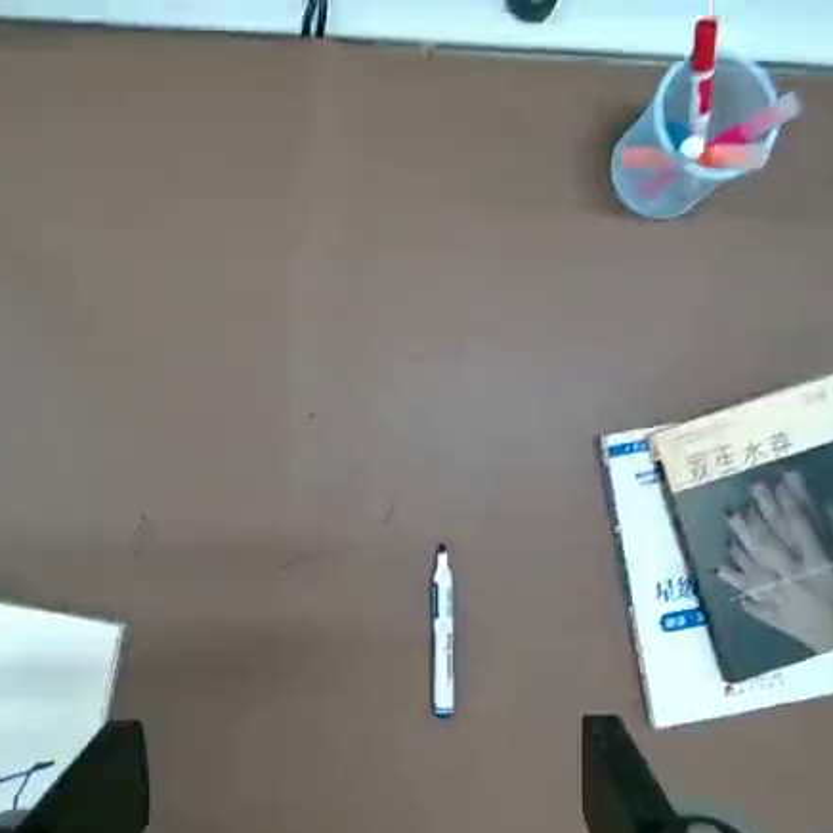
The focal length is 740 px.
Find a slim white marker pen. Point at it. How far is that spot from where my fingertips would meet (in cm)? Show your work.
Where the fingertips would meet: pixel (370, 721), depth ≈ 15.6 cm
Slim white marker pen: pixel (440, 583), depth ≈ 58.6 cm
Forward = object depth − fingertip depth = 58.6 − 15.6 = 43.0 cm
Right of the fingertips ≈ 3.1 cm
Down from the fingertips ≈ 4.2 cm
Total distance = √(forward² + right² + down²) = √(43.0² + 3.1² + 4.2²) = 43.3 cm
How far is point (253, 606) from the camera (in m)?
0.585
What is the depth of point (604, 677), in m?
0.597
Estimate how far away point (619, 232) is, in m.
0.605
